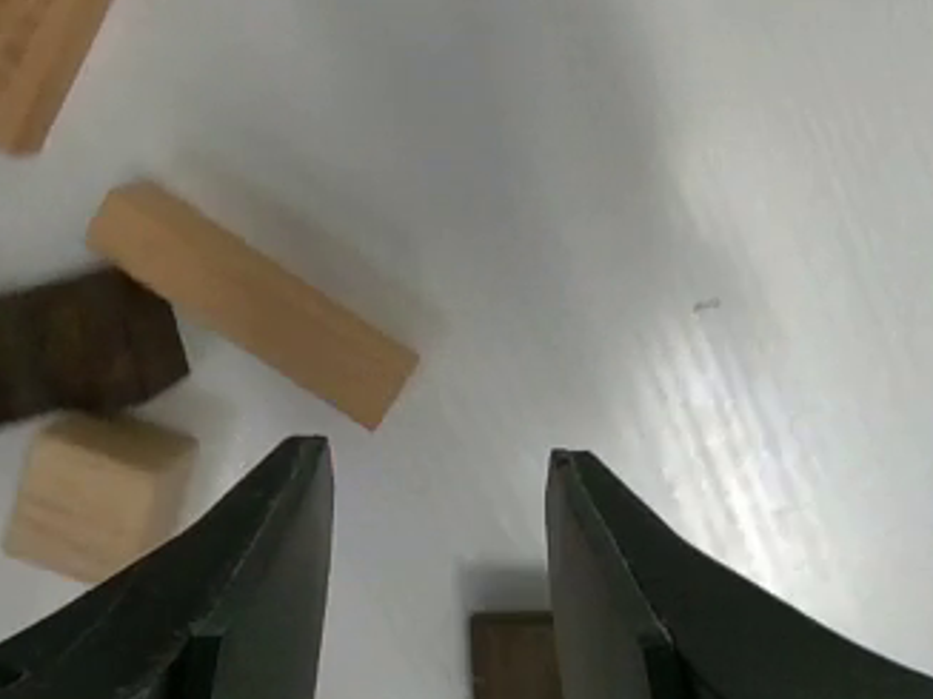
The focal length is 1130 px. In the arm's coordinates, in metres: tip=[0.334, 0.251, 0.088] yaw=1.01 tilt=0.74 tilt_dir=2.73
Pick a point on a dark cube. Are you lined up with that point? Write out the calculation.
Dark cube: pixel (517, 686)
Going straight down, the gripper lands at: (495, 359)
Error right in the image ≈ 0.006 m
Error up in the image ≈ -0.070 m
Image right, in the arm's axes = (cos(yaw), sin(yaw)) = (cos(1.01), sin(1.01)) = (0.532, 0.847)
Image up, in the arm's axes = (-sin(yaw), cos(yaw)) = (-0.847, 0.532)
Move = error right * image right + error up * image up = 0.006 * (0.532, 0.847) + (-0.070) * (-0.847, 0.532) = (0.062, -0.032) m
New position = tip + move = (0.334, 0.251) + (0.062, -0.032) = (0.396, 0.219) m
Distance to move = sqrt(0.062^2 + (-0.032)^2) = 0.070 m
Lined up (within 0.02 m)? 0.070 >= 0.02, so no
